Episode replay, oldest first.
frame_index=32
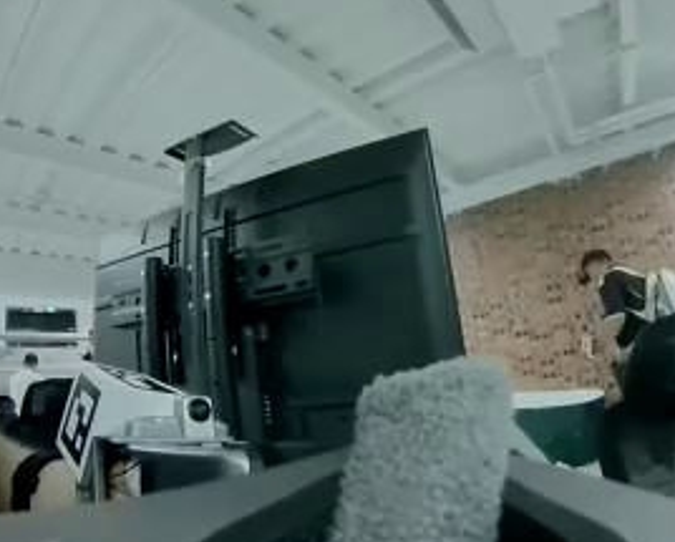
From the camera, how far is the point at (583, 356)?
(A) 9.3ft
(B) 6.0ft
(A) 9.3ft
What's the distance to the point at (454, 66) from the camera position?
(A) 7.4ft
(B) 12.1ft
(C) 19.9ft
(A) 7.4ft
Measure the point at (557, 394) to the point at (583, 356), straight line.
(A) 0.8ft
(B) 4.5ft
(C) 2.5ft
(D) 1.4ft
(D) 1.4ft
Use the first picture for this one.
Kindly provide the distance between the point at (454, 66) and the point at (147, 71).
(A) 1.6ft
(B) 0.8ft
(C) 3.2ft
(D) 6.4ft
(D) 6.4ft
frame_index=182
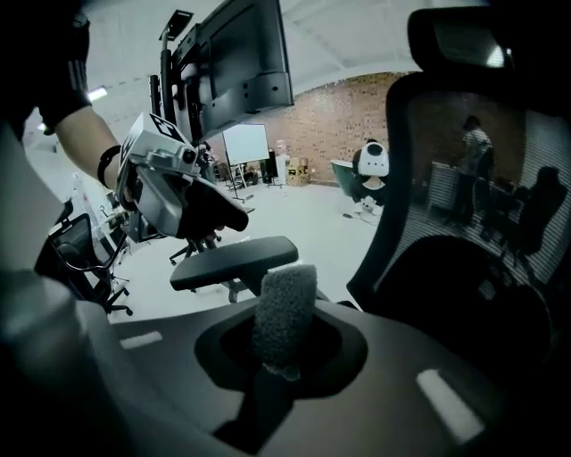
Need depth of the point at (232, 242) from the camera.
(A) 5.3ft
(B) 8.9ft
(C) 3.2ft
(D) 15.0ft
(A) 5.3ft
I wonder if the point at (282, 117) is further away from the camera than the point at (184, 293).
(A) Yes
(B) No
(A) Yes
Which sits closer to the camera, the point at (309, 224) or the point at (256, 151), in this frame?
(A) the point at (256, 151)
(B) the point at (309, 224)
(B) the point at (309, 224)
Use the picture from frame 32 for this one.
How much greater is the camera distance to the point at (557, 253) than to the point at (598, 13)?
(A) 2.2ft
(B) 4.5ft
(B) 4.5ft
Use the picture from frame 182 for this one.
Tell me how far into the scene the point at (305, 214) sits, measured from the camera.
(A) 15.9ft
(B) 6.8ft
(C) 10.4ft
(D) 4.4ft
(B) 6.8ft
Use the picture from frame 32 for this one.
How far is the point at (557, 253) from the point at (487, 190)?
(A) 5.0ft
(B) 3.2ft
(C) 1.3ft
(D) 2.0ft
(B) 3.2ft
